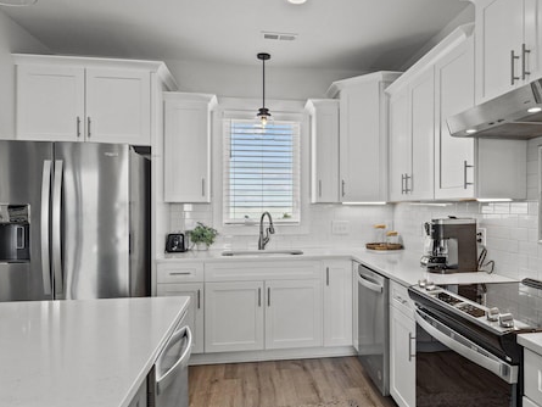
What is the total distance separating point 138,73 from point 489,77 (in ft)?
8.55

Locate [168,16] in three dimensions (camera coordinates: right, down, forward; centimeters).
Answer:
(-75, -138, 307)

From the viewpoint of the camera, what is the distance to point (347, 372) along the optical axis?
10.3 ft

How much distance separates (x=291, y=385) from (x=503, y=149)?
7.07 feet

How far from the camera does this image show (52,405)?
2.77ft

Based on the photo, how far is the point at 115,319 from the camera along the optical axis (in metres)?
1.47

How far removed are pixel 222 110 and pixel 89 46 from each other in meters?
1.25

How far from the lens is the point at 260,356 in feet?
11.3

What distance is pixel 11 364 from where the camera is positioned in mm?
1065

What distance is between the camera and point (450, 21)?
2939mm

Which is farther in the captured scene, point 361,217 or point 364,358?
point 361,217

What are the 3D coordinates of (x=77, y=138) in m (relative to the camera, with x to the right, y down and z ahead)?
(-1.50, -0.51, 3.29)

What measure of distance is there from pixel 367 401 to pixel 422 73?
7.45 feet

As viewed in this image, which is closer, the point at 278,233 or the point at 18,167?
the point at 18,167

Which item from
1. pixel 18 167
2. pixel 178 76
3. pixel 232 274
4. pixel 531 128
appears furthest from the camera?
pixel 178 76

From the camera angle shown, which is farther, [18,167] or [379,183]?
[379,183]

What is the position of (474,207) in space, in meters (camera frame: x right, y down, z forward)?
(1.37, 0.03, 2.59)

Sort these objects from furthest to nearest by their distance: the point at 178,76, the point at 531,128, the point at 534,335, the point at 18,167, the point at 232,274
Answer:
the point at 178,76
the point at 232,274
the point at 18,167
the point at 531,128
the point at 534,335

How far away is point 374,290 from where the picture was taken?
275 centimetres

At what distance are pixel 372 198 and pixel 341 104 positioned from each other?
2.93 ft

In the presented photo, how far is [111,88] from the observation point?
331 centimetres

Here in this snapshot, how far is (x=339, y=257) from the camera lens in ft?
11.2

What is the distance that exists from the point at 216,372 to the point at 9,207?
1.89 meters
